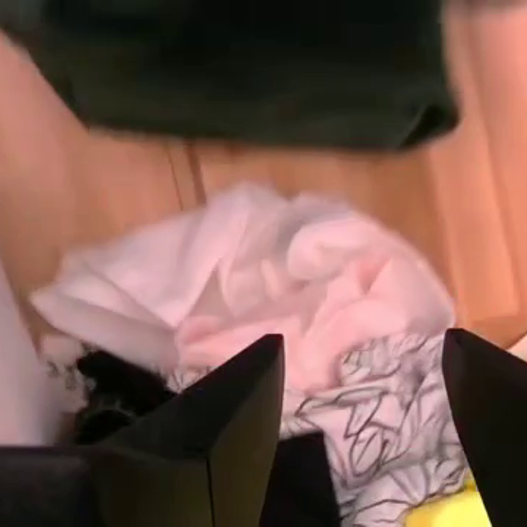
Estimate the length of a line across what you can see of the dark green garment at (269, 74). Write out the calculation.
Real size: about 26.8 cm
Edges: (44, 74), (445, 74)
Apparent size = 445 - 44 = 401 px
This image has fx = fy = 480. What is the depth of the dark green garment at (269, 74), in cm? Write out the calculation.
Depth = focal length * real size / apparent size = 480 * 26.8 / 401 = 32.1 cm
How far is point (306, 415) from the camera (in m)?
0.283
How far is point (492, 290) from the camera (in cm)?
36.9
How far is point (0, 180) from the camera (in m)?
0.304
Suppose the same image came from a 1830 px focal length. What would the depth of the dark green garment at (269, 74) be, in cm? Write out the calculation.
Depth = focal length * real size / apparent size = 1830 * 26.8 / 401 = 122.3 cm
